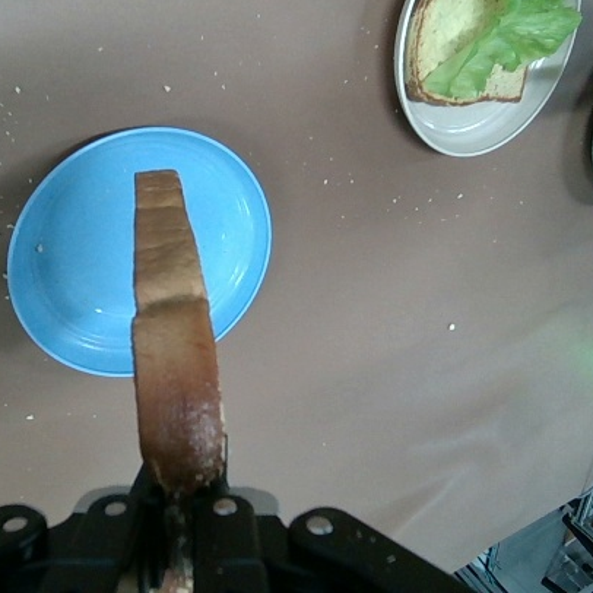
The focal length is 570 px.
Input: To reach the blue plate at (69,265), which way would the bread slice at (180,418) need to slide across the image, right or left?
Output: left
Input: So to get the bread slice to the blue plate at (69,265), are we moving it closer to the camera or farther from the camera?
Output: farther
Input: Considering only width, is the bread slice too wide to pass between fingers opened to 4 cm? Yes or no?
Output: no
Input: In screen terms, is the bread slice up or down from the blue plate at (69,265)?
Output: down
